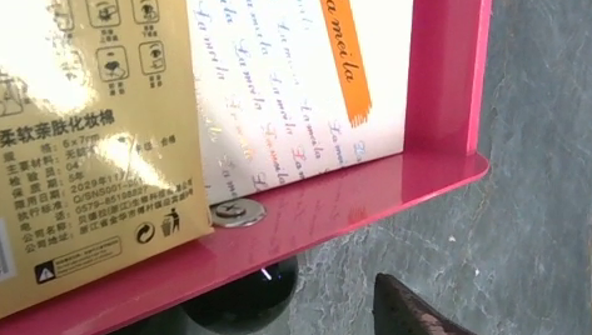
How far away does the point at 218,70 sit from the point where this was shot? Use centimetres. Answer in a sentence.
In camera coordinates, the point at 218,70 has a depth of 10.9 centimetres.
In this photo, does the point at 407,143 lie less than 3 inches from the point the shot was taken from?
No
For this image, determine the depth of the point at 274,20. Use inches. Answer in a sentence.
From where the picture was taken, the point at 274,20 is about 4.6 inches away.
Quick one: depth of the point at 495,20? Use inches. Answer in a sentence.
Measured from the camera, the point at 495,20 is 11.3 inches away.
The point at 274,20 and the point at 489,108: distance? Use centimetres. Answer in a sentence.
As the crow flies, the point at 274,20 to the point at 489,108 is 18.6 centimetres.
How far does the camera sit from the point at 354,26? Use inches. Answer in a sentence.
The point at 354,26 has a depth from the camera of 5.4 inches.
